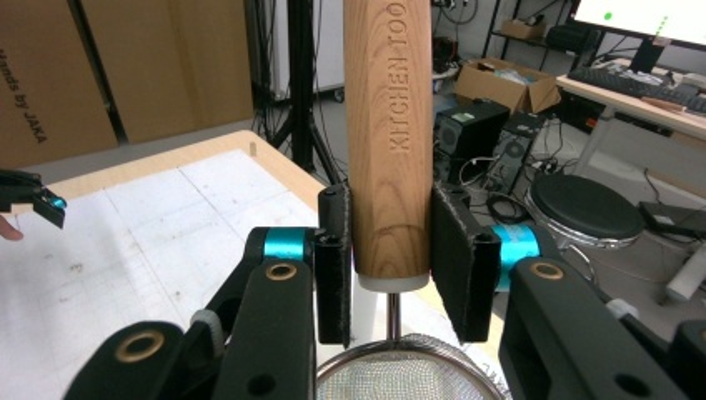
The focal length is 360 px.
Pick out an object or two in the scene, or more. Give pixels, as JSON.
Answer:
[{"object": "round light-brown wooden handle", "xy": [388, 142]}, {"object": "fine wire-mesh bowl", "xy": [400, 375]}]

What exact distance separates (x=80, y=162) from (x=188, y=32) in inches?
32.74

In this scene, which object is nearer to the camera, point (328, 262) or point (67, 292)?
point (328, 262)

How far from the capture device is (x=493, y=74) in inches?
99.91

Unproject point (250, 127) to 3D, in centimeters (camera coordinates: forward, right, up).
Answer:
(218.6, -61.6, 43.6)

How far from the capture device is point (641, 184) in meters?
2.11

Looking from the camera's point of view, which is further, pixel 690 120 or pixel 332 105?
pixel 332 105

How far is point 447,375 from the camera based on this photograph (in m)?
0.13

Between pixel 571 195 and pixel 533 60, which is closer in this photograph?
pixel 571 195

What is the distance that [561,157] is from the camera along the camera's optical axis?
220.8 cm

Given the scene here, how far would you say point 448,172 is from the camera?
1813 millimetres

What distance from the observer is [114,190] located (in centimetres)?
63.4

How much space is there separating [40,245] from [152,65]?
154.0cm

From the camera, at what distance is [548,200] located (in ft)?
3.54

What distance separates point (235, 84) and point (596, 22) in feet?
5.91

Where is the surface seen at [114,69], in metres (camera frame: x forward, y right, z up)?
(1.680, -1.116, 0.610)

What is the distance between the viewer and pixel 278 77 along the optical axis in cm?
207.8

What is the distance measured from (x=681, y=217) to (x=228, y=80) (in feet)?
8.03
